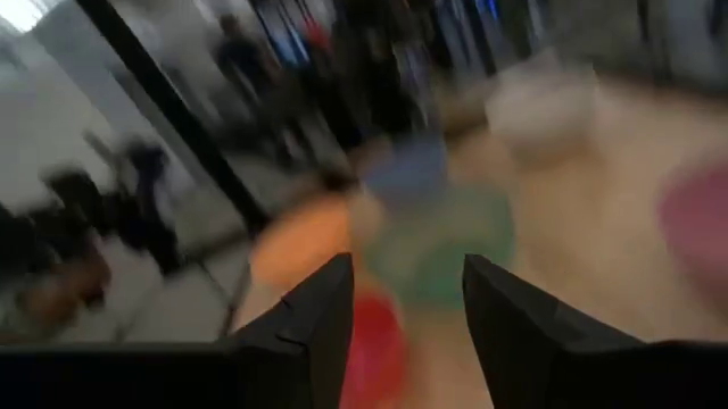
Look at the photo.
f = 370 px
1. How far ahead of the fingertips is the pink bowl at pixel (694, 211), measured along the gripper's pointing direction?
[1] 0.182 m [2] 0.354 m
1
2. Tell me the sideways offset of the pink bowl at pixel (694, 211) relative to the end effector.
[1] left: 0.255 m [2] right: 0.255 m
2
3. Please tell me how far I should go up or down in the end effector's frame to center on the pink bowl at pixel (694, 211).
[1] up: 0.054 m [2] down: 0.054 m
2
